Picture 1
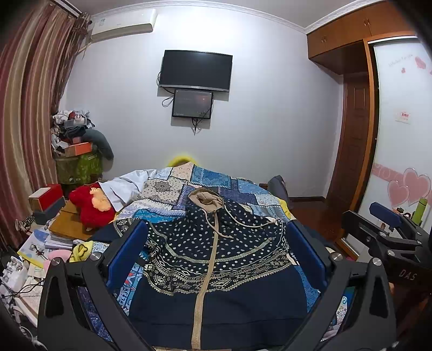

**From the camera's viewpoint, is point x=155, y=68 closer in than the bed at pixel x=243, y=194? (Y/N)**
N.

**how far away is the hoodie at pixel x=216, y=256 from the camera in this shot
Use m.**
0.47 m.

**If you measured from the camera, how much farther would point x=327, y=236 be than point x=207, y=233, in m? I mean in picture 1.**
0.85 m.

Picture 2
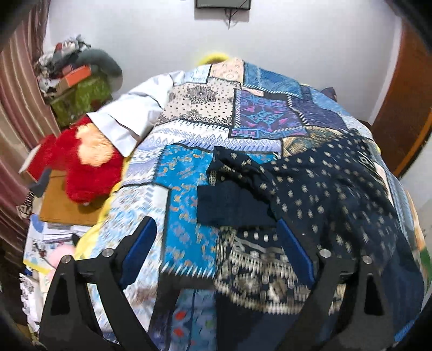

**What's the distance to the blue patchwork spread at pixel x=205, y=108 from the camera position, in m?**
0.47 m.

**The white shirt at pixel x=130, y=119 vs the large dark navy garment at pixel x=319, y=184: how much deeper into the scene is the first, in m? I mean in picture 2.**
0.17 m.

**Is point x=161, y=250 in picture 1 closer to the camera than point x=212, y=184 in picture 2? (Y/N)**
N.

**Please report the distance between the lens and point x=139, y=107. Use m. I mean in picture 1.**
1.60 m.

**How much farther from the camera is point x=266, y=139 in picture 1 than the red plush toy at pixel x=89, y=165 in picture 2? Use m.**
1.59 m.

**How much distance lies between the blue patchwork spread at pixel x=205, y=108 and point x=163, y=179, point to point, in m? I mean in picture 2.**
0.28 m.

